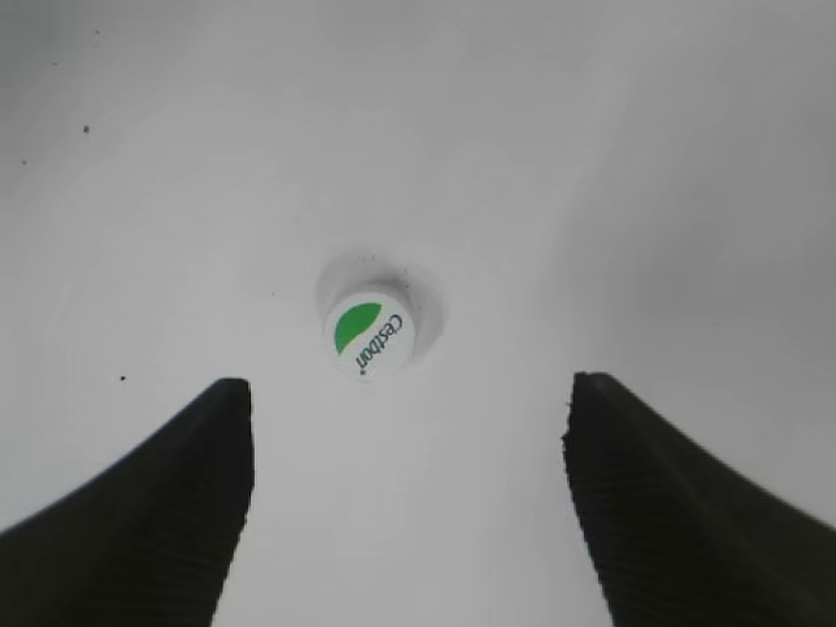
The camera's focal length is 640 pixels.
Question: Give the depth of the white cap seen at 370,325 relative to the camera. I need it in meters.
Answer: about 0.21 m

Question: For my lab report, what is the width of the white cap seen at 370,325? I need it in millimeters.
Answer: about 29 mm

